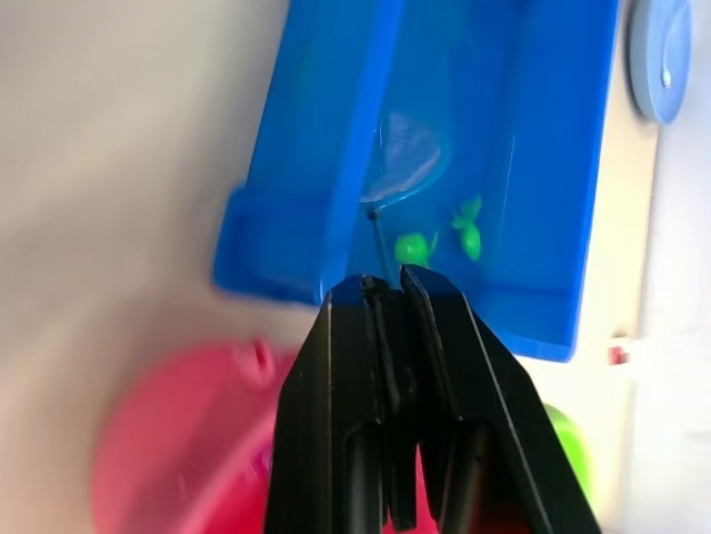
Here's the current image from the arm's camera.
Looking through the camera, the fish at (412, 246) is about 23.8 cm away.
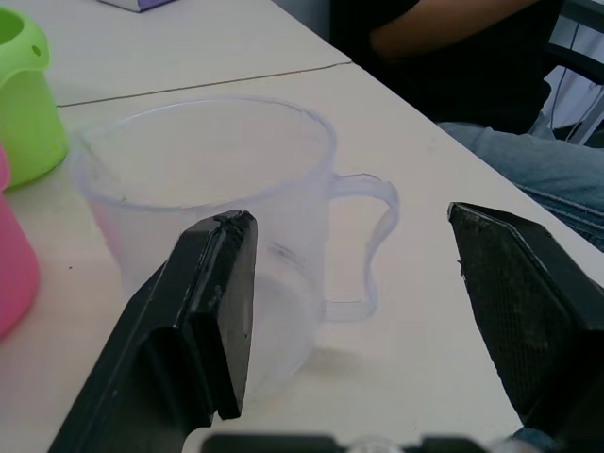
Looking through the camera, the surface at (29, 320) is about 17.7 cm away.
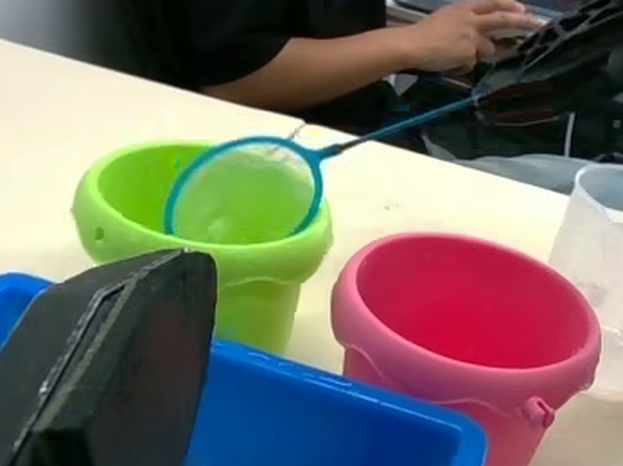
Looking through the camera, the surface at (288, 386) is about 23.5 cm away.
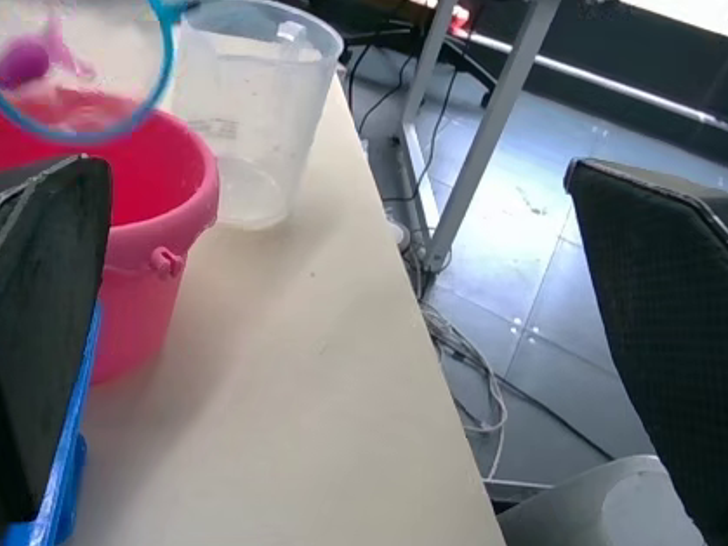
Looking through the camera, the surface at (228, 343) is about 32.4 cm away.
